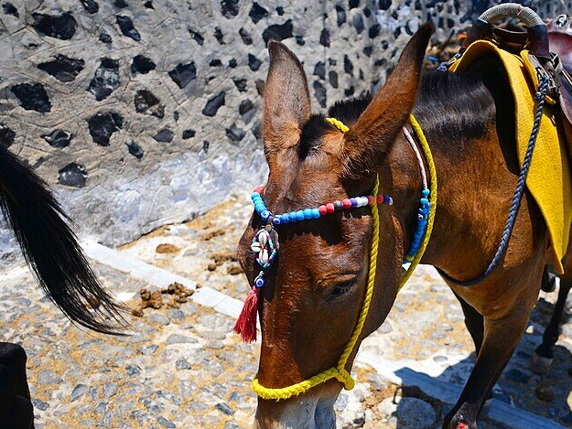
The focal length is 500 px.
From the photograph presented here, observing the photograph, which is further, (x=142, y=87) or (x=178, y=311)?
(x=142, y=87)

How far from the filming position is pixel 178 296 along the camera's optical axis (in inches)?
165

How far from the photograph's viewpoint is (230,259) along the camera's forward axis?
15.8 feet

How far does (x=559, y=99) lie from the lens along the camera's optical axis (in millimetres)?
2137

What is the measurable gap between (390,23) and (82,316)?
19.7 ft

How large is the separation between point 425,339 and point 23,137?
139 inches

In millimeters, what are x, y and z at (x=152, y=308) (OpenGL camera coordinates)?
(-1009, -744, -4081)

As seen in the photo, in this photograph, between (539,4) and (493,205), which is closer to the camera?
(493,205)

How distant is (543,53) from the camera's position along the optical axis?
226cm

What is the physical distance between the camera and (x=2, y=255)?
4.46 meters

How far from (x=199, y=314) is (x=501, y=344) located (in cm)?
247

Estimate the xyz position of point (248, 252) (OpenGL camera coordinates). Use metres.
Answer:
(-0.10, -0.11, -1.44)

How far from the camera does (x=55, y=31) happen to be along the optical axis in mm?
4445

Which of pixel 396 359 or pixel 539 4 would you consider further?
pixel 539 4

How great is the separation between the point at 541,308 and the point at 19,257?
4.51 meters

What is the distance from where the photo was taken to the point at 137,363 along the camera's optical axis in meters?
3.52

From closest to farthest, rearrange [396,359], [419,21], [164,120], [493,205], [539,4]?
[493,205], [396,359], [164,120], [419,21], [539,4]

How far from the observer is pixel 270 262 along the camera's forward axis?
141 centimetres

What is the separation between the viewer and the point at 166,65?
515 cm

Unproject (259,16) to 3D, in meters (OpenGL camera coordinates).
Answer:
(-0.25, 2.12, -5.72)

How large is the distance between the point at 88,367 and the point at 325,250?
2.69 m

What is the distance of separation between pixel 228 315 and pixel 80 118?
84.4 inches

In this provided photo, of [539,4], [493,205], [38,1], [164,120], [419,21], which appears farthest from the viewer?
[539,4]
